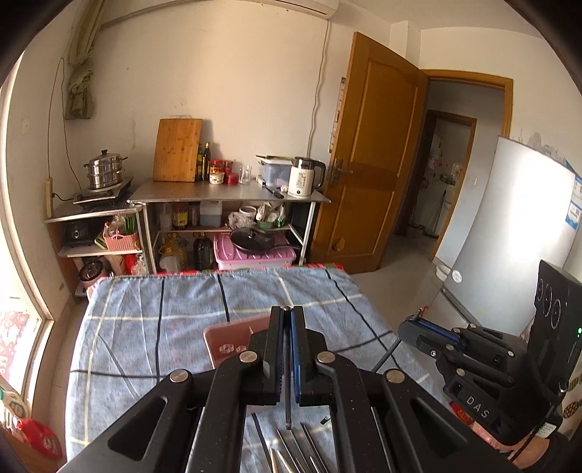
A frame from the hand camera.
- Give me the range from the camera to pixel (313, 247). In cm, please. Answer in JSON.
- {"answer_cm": 168.3}
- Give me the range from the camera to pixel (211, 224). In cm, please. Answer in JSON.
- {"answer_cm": 152.3}
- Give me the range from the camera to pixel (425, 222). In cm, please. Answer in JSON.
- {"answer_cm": 330.9}
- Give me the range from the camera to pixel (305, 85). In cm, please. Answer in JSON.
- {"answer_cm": 131.2}
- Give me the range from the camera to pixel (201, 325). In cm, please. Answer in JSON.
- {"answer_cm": 45.1}
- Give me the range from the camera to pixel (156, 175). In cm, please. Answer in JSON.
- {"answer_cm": 126.8}
